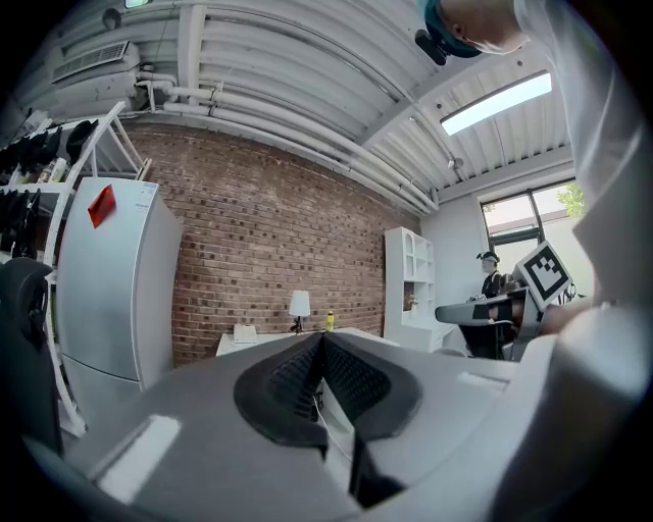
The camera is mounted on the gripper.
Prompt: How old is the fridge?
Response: The photo can't show how old the fridge is.

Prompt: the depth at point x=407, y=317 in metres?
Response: 1.83m.

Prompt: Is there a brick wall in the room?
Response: Yes, there is.

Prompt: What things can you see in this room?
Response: A fridge, a lamp, a yellow bottle, white shelves, a brick wall, a window, a ceiling light and a person.

